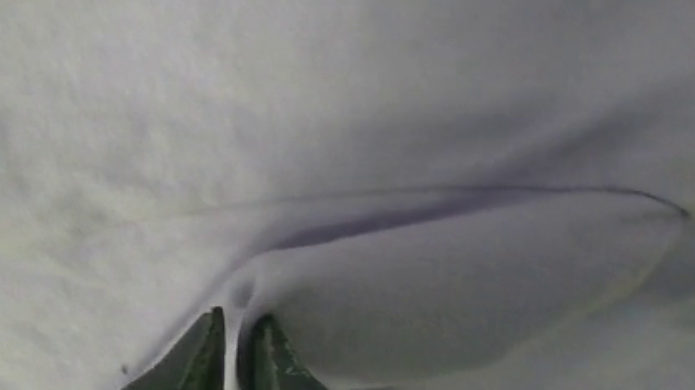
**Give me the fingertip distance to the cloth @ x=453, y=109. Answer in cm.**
7.2 centimeters.

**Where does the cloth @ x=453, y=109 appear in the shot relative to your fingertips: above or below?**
Above.

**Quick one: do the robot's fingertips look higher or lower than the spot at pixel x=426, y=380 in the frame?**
Higher.

